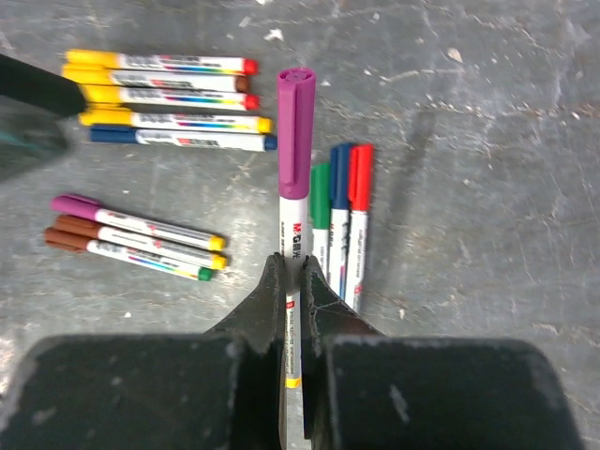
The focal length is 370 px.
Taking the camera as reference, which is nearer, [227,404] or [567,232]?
[227,404]

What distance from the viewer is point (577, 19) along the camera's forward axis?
0.648 feet

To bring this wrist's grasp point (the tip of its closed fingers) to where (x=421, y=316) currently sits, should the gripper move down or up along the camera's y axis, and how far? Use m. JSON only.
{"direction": "down", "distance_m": 0.042}

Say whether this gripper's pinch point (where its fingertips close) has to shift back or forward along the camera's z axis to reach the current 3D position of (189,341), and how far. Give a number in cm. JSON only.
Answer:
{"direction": "back", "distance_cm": 11.5}

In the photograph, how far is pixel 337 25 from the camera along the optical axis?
22.5 cm

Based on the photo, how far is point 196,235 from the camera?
0.837 ft

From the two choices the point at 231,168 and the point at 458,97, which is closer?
the point at 458,97

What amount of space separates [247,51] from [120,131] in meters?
0.105

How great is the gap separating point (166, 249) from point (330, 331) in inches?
8.22

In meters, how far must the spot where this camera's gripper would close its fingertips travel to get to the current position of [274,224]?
0.103

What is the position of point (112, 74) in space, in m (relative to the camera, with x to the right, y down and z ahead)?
(-0.129, -0.105, 0.251)

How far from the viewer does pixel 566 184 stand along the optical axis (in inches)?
8.20

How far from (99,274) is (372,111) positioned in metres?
0.238

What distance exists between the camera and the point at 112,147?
0.270 metres

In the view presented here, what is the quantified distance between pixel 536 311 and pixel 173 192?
251mm

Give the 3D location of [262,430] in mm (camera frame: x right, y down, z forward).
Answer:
(-5, 29, 52)

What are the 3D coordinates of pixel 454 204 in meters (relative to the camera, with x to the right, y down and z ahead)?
(0.094, -0.013, 0.223)

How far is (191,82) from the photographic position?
0.787 ft

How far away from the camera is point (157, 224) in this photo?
262 millimetres

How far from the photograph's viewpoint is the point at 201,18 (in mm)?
243

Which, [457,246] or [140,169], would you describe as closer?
[457,246]

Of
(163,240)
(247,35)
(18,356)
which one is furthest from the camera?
(18,356)

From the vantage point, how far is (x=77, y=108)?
0.176m

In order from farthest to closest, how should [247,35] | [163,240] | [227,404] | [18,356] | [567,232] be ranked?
[18,356]
[163,240]
[247,35]
[567,232]
[227,404]

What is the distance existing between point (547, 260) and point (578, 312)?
3.7 cm

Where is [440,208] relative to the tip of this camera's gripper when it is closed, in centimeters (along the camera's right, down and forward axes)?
(8.8, -2.8, 7.6)

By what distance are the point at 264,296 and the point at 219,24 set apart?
21.2cm
